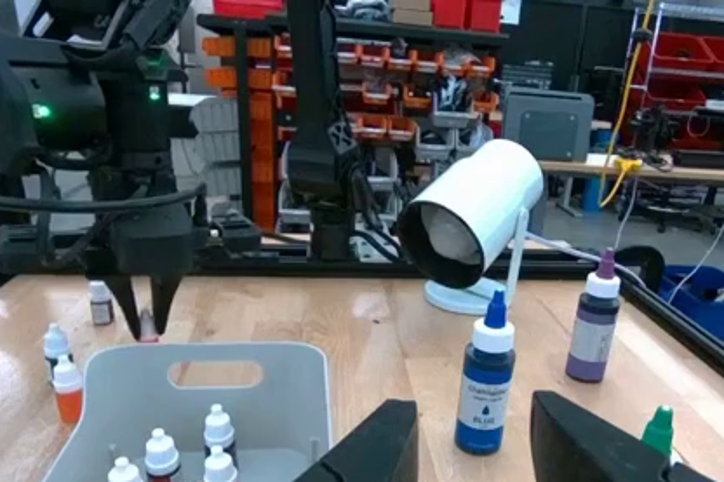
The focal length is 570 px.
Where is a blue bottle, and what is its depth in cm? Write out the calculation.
Position in the image: (489, 354)
Edges: (463, 369), (511, 375)
Span in pixels = sqrt((511 - 463)**2 + (375 - 369)**2) = 48 px
True span ~ 3.1 cm
Distance = focal length * true span / span in pixels = 570 * 3.1 / 48 = 36.8 cm
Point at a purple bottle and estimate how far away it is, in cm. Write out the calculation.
Position in the image: (597, 312)
Edges: (583, 379), (610, 250)
Span in pixels = sqrt((610 - 583)**2 + (379 - 250)**2) = 132 px
True span ~ 11.0 cm
Distance = focal length * true span / span in pixels = 570 * 11.0 / 132 = 47.5 cm
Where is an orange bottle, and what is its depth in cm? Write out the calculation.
Position in the image: (67, 376)
Edges: (67, 355), (67, 423)
Span in pixels = 423 - 355 = 68 px
True span ~ 4.6 cm
Distance = focal length * true span / span in pixels = 570 * 4.6 / 68 = 38.6 cm
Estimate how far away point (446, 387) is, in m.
0.46
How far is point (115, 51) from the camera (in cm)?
32.5
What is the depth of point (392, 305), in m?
0.61
